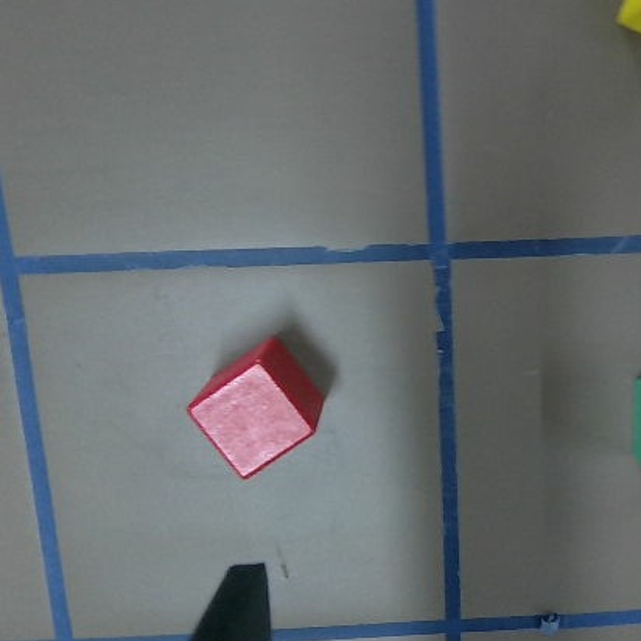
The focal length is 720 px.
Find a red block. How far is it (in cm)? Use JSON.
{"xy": [259, 408], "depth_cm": 36.8}
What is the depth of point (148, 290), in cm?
40.5
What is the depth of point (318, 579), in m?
0.448
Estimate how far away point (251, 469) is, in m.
0.375
